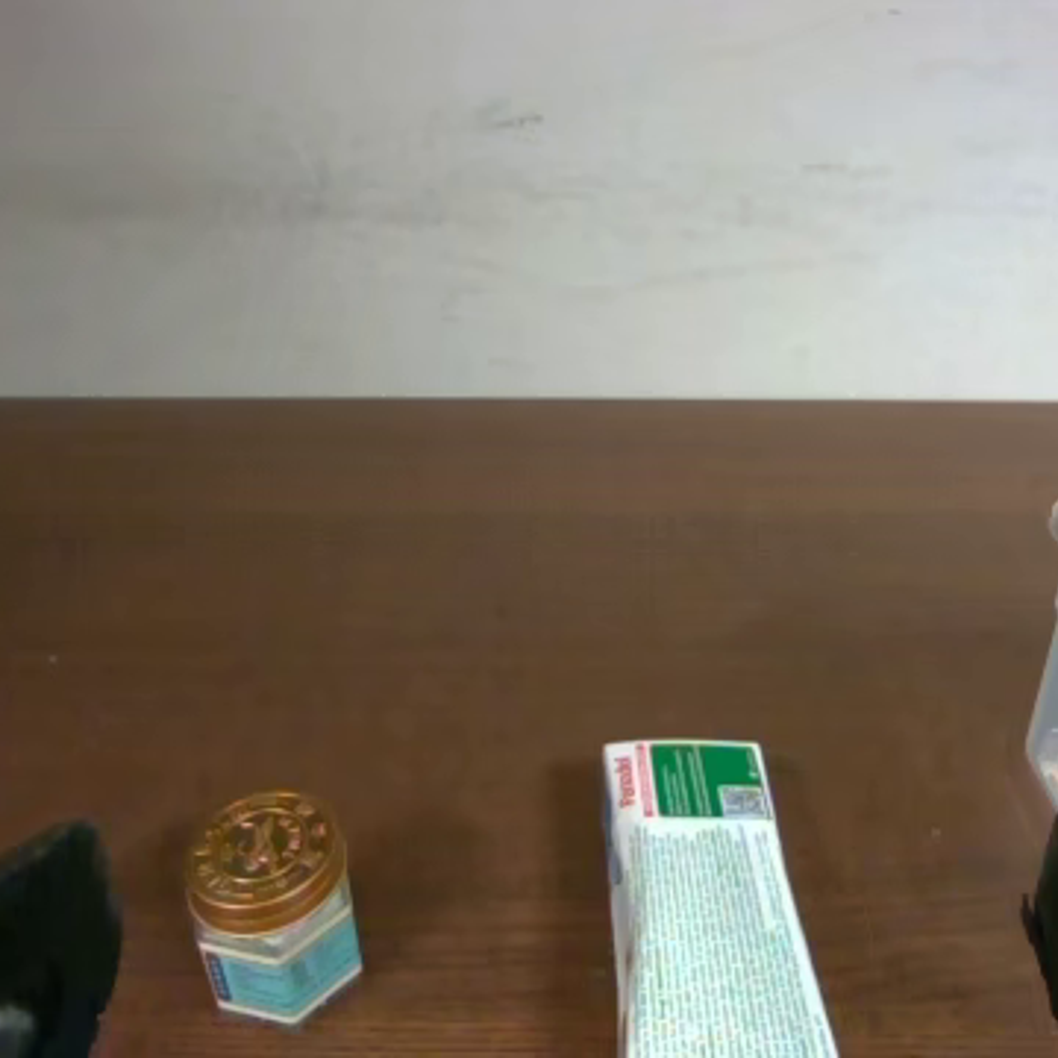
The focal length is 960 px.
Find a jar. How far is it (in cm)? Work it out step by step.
Pixel: (265, 877)
Edge pixels: (194, 920), (348, 899)
Apparent size = sqrt((348 - 194)^2 + (920 - 899)^2) = 155 px
True size: about 3.8 cm
Depth = focal length * true size / apparent size = 960 * 3.8 / 155 = 23.5 cm
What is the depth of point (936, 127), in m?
0.548
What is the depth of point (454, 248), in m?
0.585
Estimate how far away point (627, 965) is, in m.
0.246
